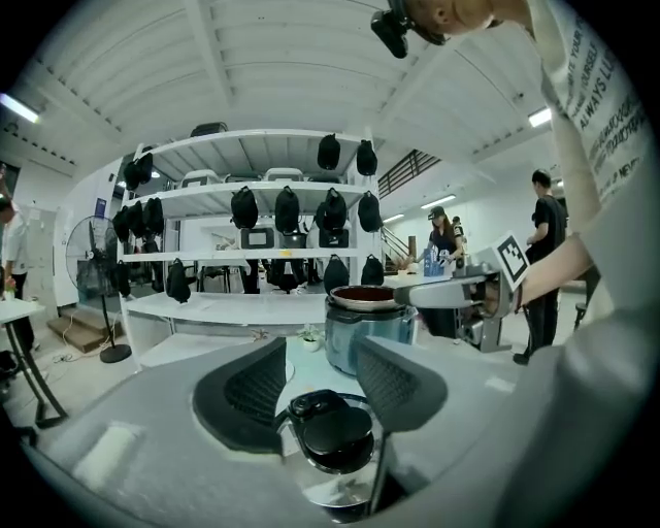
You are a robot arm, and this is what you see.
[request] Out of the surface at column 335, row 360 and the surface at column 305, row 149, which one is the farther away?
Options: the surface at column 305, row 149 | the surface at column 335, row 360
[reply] the surface at column 305, row 149
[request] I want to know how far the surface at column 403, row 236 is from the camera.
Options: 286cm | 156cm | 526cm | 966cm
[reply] 526cm
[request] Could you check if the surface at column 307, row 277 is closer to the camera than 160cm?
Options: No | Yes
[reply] No
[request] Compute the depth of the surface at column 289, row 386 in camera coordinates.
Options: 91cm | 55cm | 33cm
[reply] 33cm
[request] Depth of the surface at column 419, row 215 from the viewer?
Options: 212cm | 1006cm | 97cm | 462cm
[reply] 462cm
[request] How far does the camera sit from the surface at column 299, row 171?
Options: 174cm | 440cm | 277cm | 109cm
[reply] 109cm
